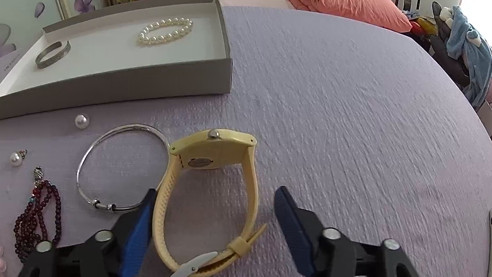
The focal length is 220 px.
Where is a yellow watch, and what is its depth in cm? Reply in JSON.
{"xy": [213, 149], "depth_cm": 11.3}
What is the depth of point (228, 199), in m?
0.126
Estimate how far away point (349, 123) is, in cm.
16.3
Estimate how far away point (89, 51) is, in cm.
24.6
